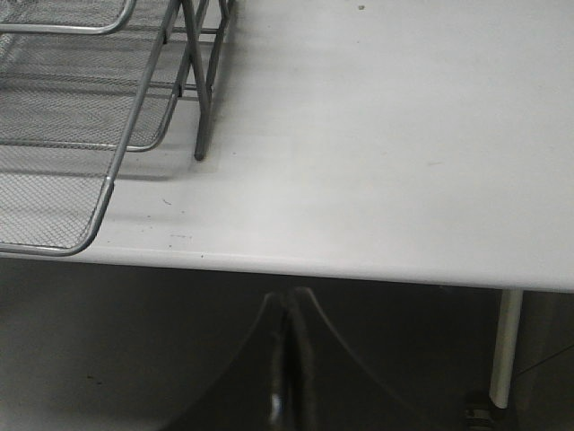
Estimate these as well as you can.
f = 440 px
- Determine whether the surface at 34,331 or the surface at 211,178 is closer to the camera.
= surface at 211,178
- What distance separates the surface at 39,123 from the camera in cm?
= 48.4
- For this image, determine the depth of the surface at 112,253. (Unit: cm)
= 41.0
- Camera-to-surface at 516,153 range in cm?
= 46.0
- Estimate the real-world distance between the surface at 211,178 and the surface at 414,145. (Unit: cm)
= 21.6
- Please tell me the depth of the surface at 81,202 as seen from the camera. (Unit: cm)
= 43.7
- What distance is the surface at 414,145 from the camera at in cm?
= 46.9
